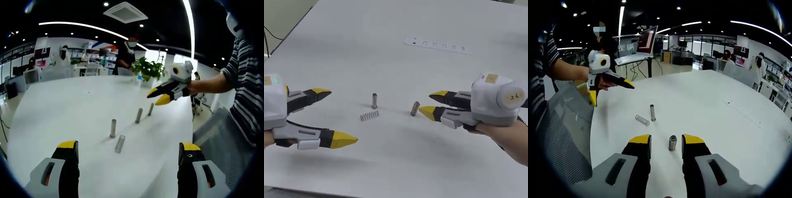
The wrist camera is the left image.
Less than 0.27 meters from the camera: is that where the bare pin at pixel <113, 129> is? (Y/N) Y
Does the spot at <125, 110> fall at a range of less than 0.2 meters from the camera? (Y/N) N
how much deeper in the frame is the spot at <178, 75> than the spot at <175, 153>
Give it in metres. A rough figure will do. 0.06 meters
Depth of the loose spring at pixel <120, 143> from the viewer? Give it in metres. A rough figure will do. 0.21 meters
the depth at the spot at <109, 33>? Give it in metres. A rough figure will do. 3.80 meters
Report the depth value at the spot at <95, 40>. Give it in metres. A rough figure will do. 3.79 meters
